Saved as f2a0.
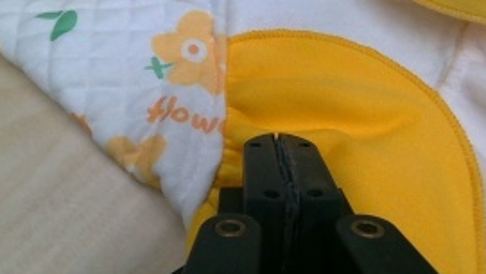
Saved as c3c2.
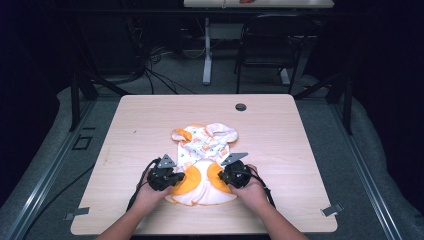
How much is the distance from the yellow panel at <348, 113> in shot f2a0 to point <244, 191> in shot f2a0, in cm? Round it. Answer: I'd say 5 centimeters.
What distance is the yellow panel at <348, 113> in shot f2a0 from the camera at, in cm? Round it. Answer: Approximately 11 centimeters.
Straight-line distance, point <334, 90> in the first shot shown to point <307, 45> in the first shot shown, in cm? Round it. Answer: Roughly 2 centimeters in a straight line.
